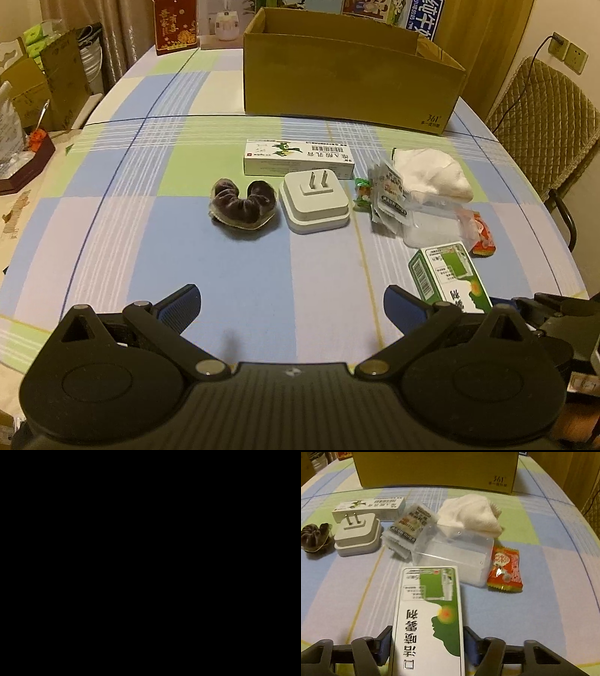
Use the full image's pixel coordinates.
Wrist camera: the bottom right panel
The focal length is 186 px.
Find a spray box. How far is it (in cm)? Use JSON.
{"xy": [428, 620], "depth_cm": 12.8}
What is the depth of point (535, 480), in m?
0.37
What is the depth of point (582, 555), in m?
0.22
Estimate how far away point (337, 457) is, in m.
0.54
